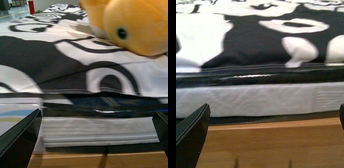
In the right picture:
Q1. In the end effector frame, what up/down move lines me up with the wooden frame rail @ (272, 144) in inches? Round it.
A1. Down 5 inches.

